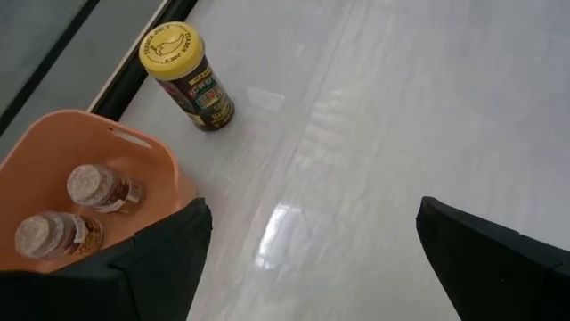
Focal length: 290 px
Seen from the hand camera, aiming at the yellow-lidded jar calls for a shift up.
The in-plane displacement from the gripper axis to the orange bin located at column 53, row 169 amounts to 0.228 meters left and 0.041 meters down.
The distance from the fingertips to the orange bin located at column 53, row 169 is 0.276 meters.
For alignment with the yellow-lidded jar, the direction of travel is left.
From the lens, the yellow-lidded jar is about 0.230 meters away.
